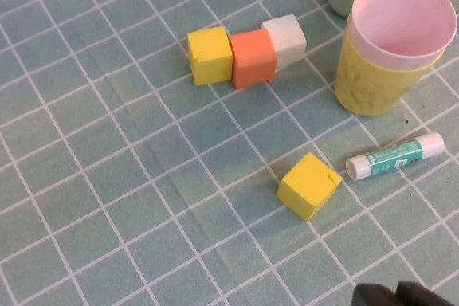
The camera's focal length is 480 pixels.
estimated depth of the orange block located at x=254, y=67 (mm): 431
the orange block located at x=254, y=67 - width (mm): 38
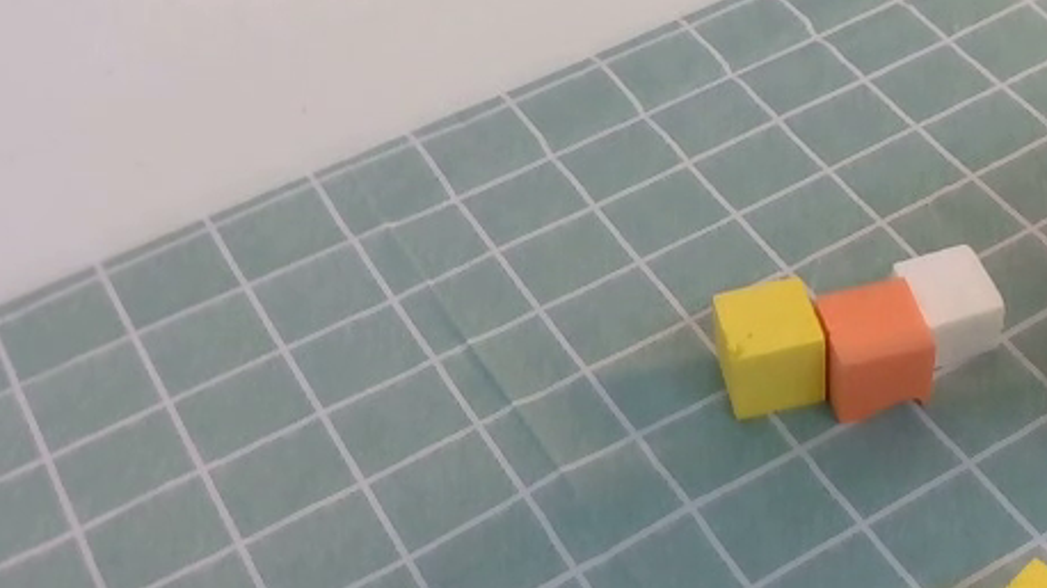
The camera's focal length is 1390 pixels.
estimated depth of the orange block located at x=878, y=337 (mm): 498
